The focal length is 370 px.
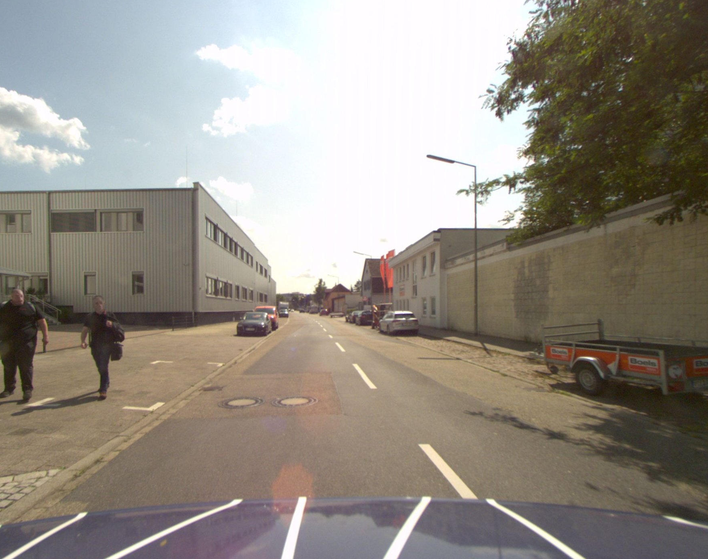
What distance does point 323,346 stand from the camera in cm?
1520

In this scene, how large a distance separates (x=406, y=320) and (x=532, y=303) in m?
7.80

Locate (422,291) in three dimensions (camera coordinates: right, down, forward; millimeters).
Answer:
(4770, 1043, 28302)

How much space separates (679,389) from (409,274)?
26079 mm

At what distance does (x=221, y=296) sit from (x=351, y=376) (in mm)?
27238

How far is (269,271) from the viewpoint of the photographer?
6972 centimetres

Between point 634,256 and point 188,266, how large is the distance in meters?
25.2

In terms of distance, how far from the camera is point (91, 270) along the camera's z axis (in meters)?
25.6

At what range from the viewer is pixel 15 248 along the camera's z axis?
82.0 feet

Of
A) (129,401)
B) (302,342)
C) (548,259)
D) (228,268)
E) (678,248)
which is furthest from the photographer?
(228,268)

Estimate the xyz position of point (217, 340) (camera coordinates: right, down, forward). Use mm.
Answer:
(-6986, 3079, 17509)

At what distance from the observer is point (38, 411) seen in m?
5.17

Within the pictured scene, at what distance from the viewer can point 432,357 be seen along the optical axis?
12784 millimetres

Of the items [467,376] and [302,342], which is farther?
[302,342]

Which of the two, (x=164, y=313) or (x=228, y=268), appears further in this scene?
(x=228, y=268)

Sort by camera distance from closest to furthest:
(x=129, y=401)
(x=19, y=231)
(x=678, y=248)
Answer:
1. (x=129, y=401)
2. (x=678, y=248)
3. (x=19, y=231)

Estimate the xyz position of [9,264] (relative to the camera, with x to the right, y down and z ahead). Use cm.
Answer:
(-2646, -128, 2478)

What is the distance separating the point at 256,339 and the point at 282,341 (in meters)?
1.97

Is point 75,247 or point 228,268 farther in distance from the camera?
point 228,268

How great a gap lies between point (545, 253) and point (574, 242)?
1.47 meters

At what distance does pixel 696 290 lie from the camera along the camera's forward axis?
912cm

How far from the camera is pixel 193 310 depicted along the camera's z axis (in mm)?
26224

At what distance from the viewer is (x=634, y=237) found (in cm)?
1074
